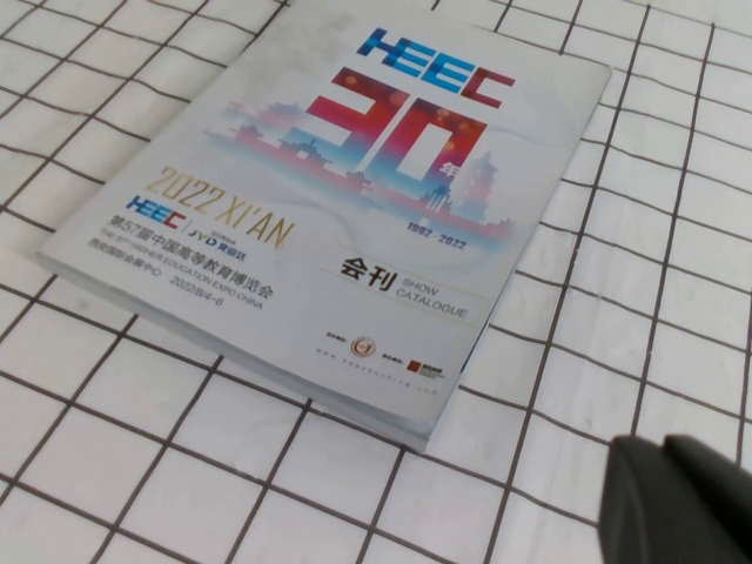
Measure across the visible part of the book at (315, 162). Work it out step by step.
Physical size ~ 21.5 cm
Opposite edges: (193, 102), (515, 262)
Apparent size = sqrt((515 - 193)**2 + (262 - 102)**2) = 360 px
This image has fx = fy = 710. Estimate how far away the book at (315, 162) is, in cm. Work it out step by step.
Depth = focal length * physical size / apparent size = 710 * 21.5 / 360 = 42.4 cm
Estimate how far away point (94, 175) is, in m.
0.41
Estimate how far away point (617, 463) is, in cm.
11.2
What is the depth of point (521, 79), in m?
0.47
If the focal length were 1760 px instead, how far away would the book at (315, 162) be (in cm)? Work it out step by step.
Depth = focal length * physical size / apparent size = 1760 * 21.5 / 360 = 105.1 cm
